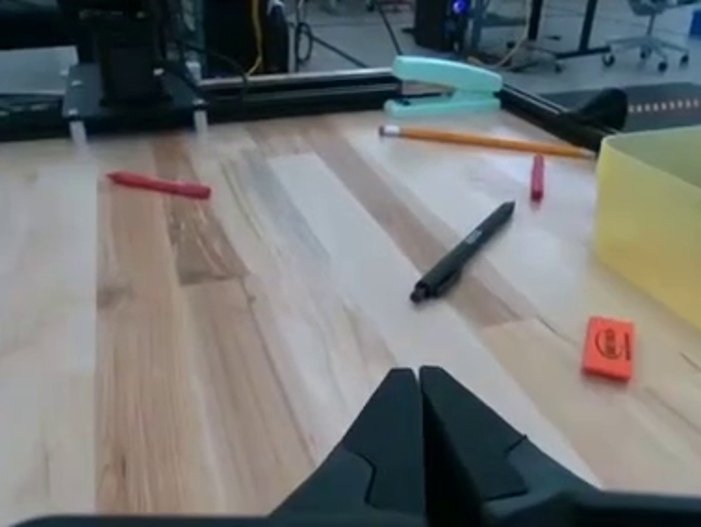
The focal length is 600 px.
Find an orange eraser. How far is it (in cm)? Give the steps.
Location: (607, 346)
Opposite edges: (583, 345), (633, 350)
Size in the image = √((633 − 583)² + (350 − 345)²) = 50 px
Real size ≈ 2.3 cm
Distance from the camera = focal length × real size / size in the image = 600 × 2.3 / 50 = 27.6 cm
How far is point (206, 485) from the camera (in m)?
0.219
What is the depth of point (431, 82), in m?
0.600
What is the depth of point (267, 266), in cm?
35.0
